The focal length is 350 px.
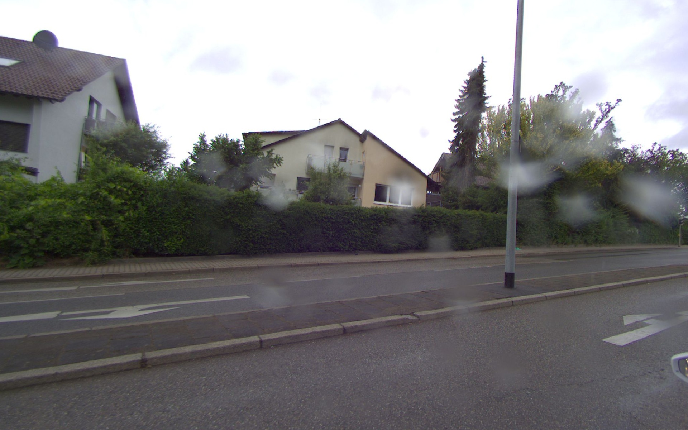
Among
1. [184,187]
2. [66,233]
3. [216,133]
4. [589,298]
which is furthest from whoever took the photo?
[216,133]

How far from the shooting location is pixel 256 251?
555 inches

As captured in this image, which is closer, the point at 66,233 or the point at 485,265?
the point at 66,233

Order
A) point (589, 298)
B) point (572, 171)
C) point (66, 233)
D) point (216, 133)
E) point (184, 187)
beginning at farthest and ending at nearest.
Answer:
point (572, 171)
point (216, 133)
point (184, 187)
point (66, 233)
point (589, 298)

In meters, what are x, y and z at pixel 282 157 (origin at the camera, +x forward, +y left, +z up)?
(27.69, 5.07, 4.54)

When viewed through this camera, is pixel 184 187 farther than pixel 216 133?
No

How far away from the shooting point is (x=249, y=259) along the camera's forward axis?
13.3 m

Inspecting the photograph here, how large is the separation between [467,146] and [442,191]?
13.8 feet

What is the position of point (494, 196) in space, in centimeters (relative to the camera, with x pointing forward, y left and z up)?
(2436, -1019, 141)

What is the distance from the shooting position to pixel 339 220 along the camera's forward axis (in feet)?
52.9

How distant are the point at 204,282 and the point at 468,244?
47.9ft

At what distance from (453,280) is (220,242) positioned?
8.68 meters

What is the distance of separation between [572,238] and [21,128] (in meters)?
35.1

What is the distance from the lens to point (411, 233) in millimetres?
18306

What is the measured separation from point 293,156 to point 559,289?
22.9 meters

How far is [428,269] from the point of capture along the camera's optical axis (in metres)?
11.5

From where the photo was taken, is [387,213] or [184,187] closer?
[184,187]

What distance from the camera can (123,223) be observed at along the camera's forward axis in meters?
11.6

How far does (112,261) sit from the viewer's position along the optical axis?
38.1 ft

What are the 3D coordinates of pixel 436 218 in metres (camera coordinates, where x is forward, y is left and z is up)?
(19.07, -4.87, -0.05)

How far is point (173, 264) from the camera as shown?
11.5 metres

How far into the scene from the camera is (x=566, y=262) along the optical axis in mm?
13806

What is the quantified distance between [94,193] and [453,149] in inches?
1095
